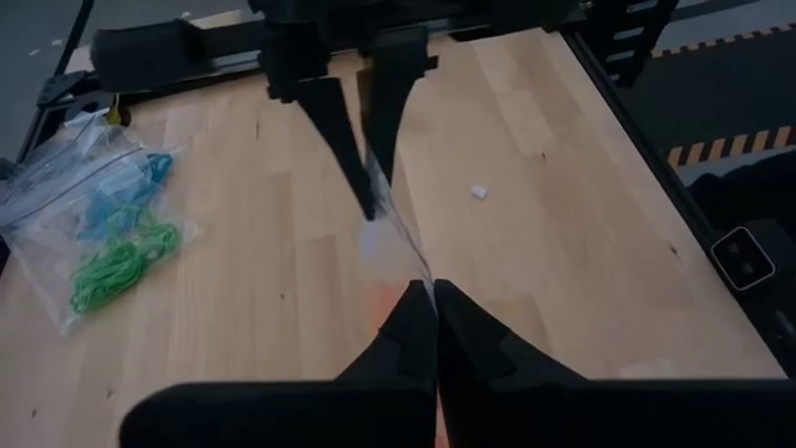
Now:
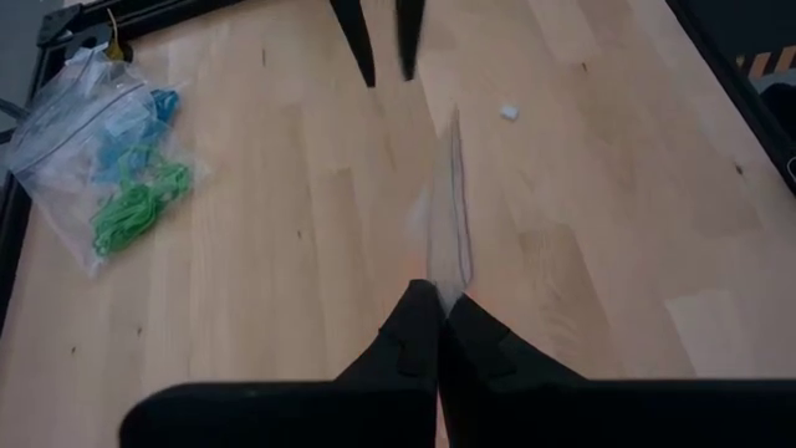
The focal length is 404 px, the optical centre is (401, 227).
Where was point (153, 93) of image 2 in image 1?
[149, 157]
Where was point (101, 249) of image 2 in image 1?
[78, 306]
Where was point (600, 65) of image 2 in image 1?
[556, 155]
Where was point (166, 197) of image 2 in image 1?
[151, 255]
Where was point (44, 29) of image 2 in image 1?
[45, 91]
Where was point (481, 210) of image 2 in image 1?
[454, 280]
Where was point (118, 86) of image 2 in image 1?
[115, 149]
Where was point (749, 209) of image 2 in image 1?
[684, 286]
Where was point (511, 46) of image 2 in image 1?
[481, 135]
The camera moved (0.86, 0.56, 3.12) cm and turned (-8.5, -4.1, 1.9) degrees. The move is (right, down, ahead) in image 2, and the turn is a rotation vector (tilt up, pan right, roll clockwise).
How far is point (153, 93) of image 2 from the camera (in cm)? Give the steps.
Match in image 1: (149, 157)
Lens distortion: small
With the camera's turn undone = (149, 157) rotated by (8.5, 4.1, -1.9) degrees = (176, 106)
Shift in x = 176 - 153 = 23 px
Pixels from centre = 176 - 401 = -225 px
Depth = (focal length × move right - pixels from centre × move ahead) / shift = (404 × 0.86 - (-225) × 3.12) / 23 = (347.44 - (-702)) / 23 = 1049.44 / 23 = 45.6 cm
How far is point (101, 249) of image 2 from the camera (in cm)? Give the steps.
Match in image 1: (78, 306)
Lens distortion: small
With the camera's turn undone = (78, 306) rotated by (8.5, 4.1, -1.9) degrees = (130, 252)
Shift in x = 130 - 101 = 29 px
Pixels from centre = 130 - 401 = -271 px
Depth = (focal length × move right - pixels from centre × move ahead) / shift = (404 × 0.86 - (-271) × 3.12) / 29 = (347.44 - (-845.52)) / 29 = 1192.96 / 29 = 41.1 cm
